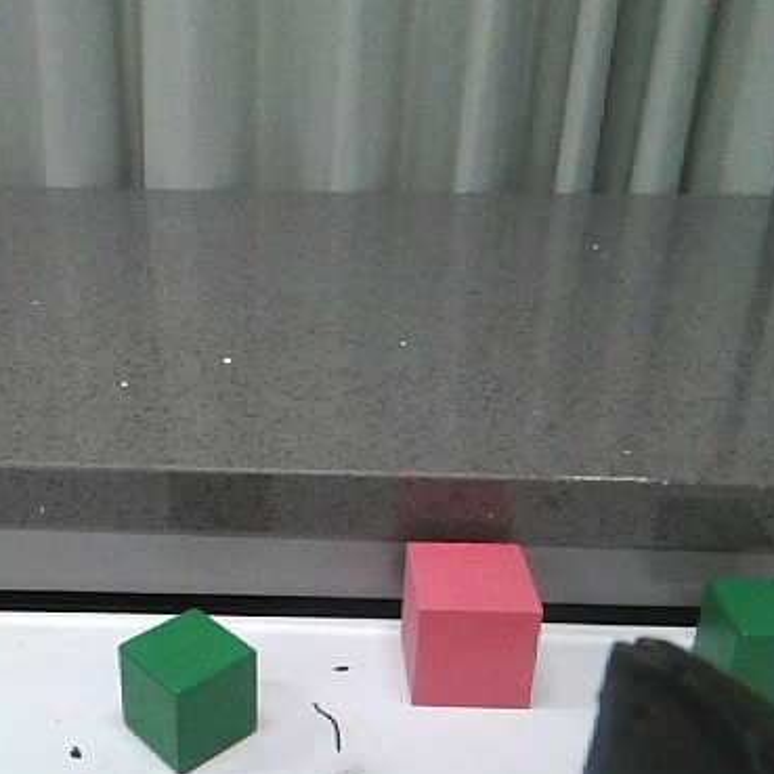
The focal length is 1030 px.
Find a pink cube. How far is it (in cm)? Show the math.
Pixel: (468, 605)
Edges: (473, 544), (473, 705)
Size in the image = 705 - 544 = 161 px
Physical size ~ 8.1 cm
Distance = focal length * physical size / size in the image = 1030 * 8.1 / 161 = 51.8 cm
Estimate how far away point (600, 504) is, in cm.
54.2
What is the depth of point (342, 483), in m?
0.547
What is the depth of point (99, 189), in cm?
111.1
